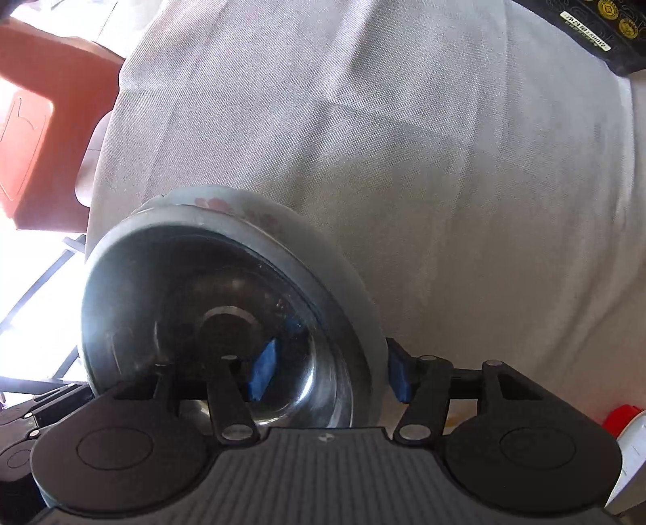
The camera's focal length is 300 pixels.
closer to camera (the spot at pixel 96,372 vs the spot at pixel 300,116) - The spot at pixel 96,372
the spot at pixel 308,281/the spot at pixel 444,329 farther from lens - The spot at pixel 444,329
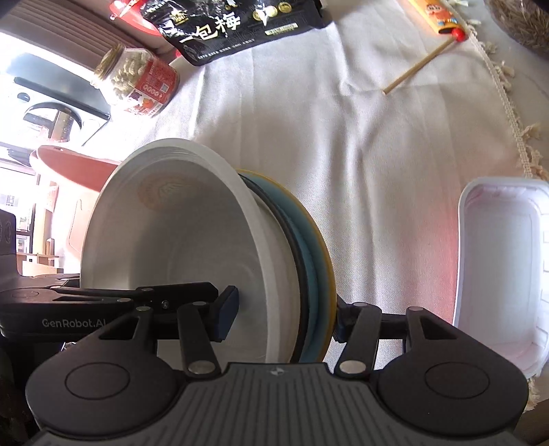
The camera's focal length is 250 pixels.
closer to camera (the spot at pixel 178,46 vs the spot at pixel 364,297) - The spot at pixel 364,297
the spot at pixel 409,148/the spot at pixel 219,67 farther from lens - The spot at pixel 219,67
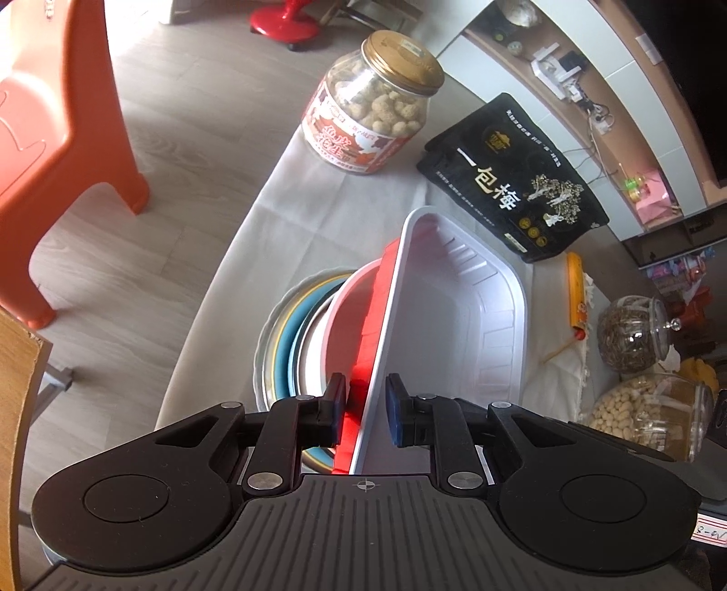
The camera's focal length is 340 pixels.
closer to camera (the spot at pixel 518,50 vs the spot at pixel 289,482) - The spot at pixel 289,482
the spot at pixel 304,137/the spot at pixel 503,301 farther from lens - The spot at pixel 304,137
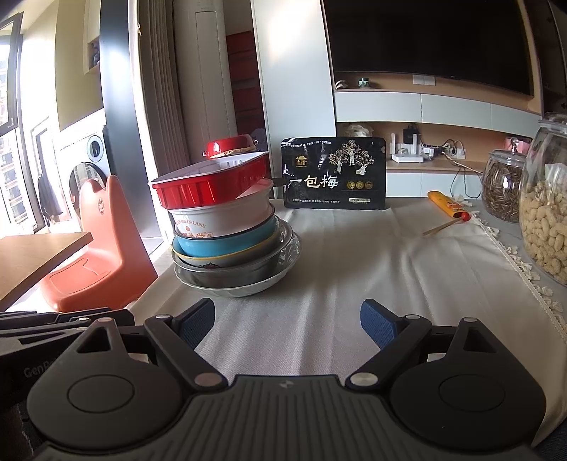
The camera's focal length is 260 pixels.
closer to camera (the spot at pixel 269,70 vs the spot at pixel 307,354) - The spot at pixel 307,354
the spot at pixel 284,97/the spot at pixel 438,230 farther from lens - The spot at pixel 284,97
